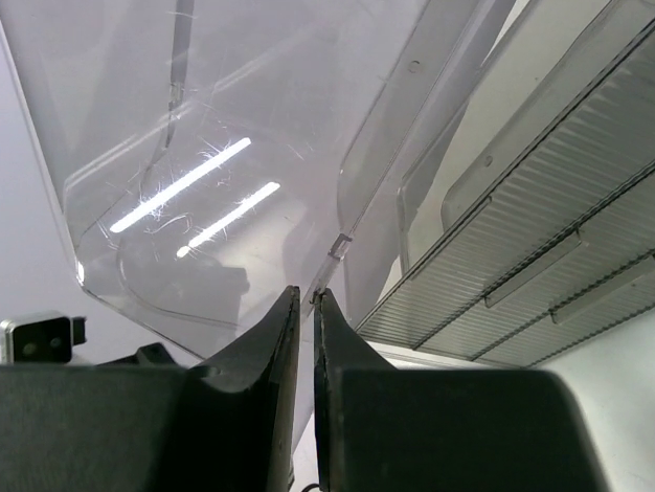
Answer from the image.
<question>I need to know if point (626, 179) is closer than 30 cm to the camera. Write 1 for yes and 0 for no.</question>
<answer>1</answer>
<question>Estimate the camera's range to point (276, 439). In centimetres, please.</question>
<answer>Around 7.4 cm</answer>
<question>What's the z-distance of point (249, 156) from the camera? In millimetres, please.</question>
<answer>Around 272 mm</answer>
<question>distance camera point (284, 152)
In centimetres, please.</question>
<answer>Around 27.2 cm</answer>
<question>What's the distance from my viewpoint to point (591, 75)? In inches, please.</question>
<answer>Around 10.9 in</answer>
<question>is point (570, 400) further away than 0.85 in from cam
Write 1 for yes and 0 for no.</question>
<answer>1</answer>
